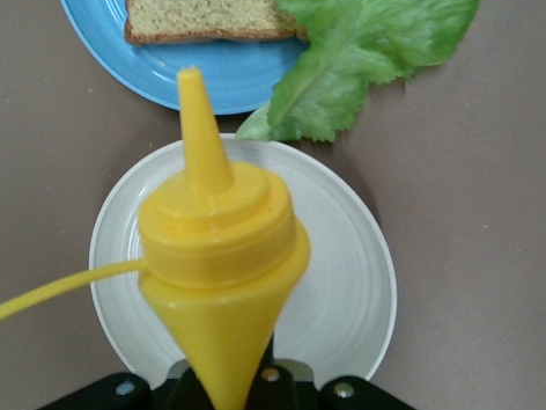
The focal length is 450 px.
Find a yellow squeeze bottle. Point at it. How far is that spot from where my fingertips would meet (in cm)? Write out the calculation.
Where the fingertips would meet: at (250, 342), depth ≈ 16.4 cm
Yellow squeeze bottle: at (224, 241), depth ≈ 9.7 cm
Ahead = object depth − fingertip depth = 9.7 − 16.4 = -6.7 cm
Right of the fingertips ≈ -0.1 cm
Down from the fingertips ≈ -4.6 cm
Distance = √(ahead² + right² + down²) = √((-6.7)² + (-0.1)² + (-4.6)²) = 8.1 cm
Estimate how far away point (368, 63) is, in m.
0.234
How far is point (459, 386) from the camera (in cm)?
29.2
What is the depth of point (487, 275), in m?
0.274
